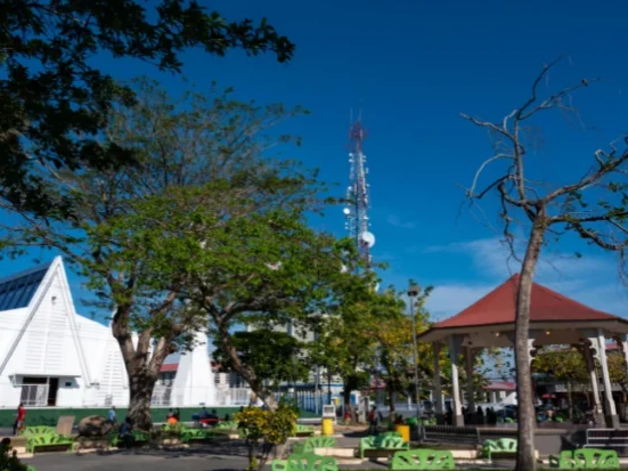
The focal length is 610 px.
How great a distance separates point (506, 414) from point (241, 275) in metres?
29.7

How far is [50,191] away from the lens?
1845 centimetres

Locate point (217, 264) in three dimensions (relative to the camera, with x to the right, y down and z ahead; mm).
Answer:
(-2553, 747, 16049)

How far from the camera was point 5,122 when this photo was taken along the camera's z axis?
7.20 metres

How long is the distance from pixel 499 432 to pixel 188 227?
12037 mm

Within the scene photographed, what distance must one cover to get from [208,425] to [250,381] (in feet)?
67.7

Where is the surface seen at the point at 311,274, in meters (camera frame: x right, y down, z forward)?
(-0.07, 1.11, 17.63)

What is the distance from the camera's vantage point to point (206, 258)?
15674mm

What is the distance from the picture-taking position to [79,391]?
46.0m

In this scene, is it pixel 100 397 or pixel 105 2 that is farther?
pixel 100 397

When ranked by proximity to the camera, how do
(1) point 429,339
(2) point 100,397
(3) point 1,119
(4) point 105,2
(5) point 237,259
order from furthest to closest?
(2) point 100,397
(1) point 429,339
(5) point 237,259
(3) point 1,119
(4) point 105,2

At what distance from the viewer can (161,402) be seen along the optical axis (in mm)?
49689

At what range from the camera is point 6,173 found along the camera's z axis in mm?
7259

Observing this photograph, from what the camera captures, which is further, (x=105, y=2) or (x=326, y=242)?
(x=326, y=242)

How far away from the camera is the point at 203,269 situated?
15954 millimetres

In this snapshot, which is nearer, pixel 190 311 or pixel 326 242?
pixel 326 242

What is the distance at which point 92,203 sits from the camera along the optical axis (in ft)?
71.0

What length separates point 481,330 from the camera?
2141 cm

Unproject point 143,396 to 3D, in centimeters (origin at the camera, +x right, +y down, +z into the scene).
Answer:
(-673, 632, 2411)

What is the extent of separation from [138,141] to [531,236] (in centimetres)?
1392

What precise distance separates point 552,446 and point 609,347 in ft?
128

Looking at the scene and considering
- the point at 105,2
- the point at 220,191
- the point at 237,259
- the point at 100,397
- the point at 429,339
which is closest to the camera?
the point at 105,2

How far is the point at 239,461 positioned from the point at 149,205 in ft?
25.6
